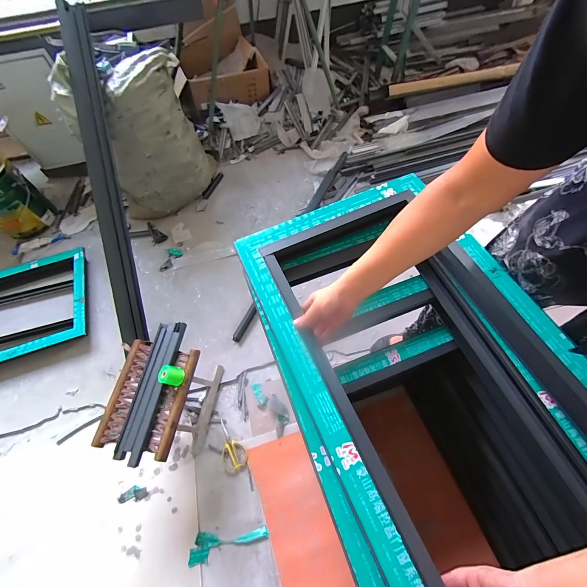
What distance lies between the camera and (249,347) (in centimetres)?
120.8

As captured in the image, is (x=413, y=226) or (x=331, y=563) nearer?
(x=413, y=226)

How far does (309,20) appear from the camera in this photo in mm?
1975

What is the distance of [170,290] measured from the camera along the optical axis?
4.431ft

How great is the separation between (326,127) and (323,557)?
215.8 cm

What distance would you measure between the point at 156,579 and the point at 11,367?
3.399ft

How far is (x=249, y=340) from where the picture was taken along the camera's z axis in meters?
1.216

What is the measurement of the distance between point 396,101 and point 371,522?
7.142ft

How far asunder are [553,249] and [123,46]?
61.20 inches

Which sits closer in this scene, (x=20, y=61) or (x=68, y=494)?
(x=68, y=494)

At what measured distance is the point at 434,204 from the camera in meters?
0.378

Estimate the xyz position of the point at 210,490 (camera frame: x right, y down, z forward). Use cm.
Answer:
(-28.8, 68.5, 98.0)

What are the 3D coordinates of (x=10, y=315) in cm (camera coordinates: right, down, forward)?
(-130.6, 10.1, 130.2)

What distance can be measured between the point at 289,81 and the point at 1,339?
89.65 inches

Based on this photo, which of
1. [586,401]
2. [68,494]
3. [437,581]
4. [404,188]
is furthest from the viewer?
[68,494]

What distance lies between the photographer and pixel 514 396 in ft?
2.057

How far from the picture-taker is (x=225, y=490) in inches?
38.71

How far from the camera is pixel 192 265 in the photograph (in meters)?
1.445

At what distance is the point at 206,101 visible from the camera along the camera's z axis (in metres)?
1.861

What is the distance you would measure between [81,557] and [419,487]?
3.743ft

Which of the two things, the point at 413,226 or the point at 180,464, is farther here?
the point at 180,464

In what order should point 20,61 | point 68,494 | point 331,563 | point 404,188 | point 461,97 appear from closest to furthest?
point 404,188, point 331,563, point 68,494, point 20,61, point 461,97

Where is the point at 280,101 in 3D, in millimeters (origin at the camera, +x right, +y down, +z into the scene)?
(-89, -1277, 1874)
